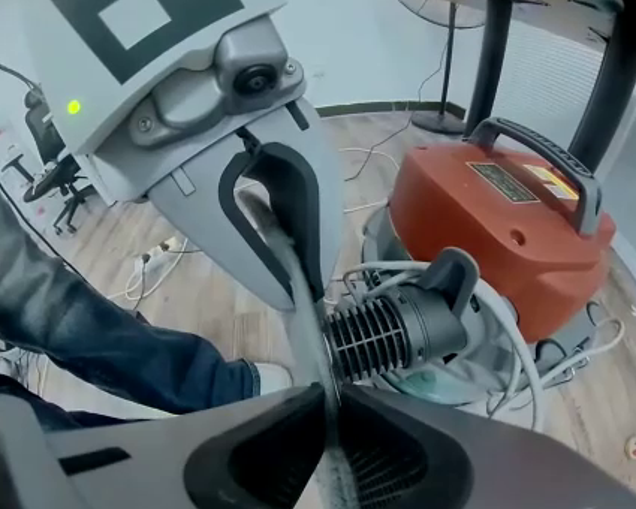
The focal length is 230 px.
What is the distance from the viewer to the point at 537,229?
4.52 inches

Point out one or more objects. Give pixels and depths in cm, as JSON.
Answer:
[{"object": "black ribbed cylindrical inlet", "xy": [397, 324], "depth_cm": 12.8}]

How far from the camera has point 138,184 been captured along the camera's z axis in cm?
8.1

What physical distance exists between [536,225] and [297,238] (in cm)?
16.6

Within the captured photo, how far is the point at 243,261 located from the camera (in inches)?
4.40

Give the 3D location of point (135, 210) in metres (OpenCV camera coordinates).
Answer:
(-1.076, -0.275, 1.139)

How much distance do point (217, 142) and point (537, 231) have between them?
0.651 ft

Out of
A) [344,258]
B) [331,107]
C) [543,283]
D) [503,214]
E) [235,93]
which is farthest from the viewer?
[331,107]

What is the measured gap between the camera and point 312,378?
0.116 metres

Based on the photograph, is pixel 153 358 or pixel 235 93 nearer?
pixel 235 93

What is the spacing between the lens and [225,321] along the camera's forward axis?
1.938 ft

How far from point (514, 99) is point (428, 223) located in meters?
1.610

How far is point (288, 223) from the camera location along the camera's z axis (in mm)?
146

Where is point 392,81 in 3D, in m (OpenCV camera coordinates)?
(0.546, -1.335, 1.455)

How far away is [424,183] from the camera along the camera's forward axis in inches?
6.57

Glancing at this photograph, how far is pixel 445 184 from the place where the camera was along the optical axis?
15.2 centimetres

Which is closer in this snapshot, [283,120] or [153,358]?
[283,120]

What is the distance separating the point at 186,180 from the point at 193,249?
818mm
